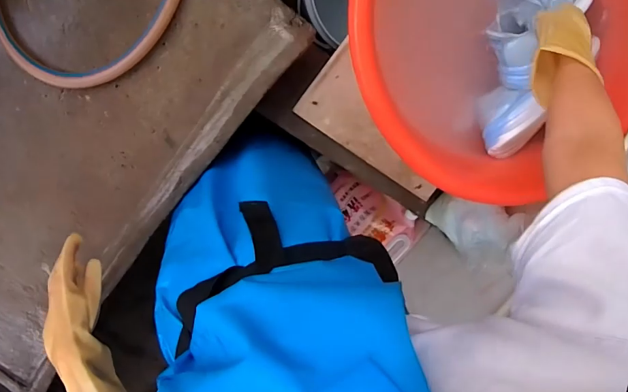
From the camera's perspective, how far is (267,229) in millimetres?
426

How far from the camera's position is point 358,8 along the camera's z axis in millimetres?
455

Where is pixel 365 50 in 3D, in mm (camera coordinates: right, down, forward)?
(61, -173, 476)

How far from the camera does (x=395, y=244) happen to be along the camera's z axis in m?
0.95

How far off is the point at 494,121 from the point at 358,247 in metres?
0.30

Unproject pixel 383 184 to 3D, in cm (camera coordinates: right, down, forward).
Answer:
(12.6, -1.9, 76.2)

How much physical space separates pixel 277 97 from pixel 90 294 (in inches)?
16.35

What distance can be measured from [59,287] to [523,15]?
0.75m

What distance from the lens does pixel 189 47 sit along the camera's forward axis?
0.53 metres

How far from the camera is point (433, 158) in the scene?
569 millimetres

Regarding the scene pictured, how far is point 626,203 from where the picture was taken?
8.71 inches

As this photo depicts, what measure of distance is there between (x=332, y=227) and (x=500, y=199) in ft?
0.90

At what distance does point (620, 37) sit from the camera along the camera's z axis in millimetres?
540

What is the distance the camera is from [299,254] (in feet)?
1.41

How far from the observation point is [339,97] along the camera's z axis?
65.5 cm

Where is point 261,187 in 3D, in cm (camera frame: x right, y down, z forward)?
(-6.7, -1.0, 53.8)

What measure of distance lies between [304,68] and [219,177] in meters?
0.23

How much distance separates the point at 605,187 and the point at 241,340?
0.26 m
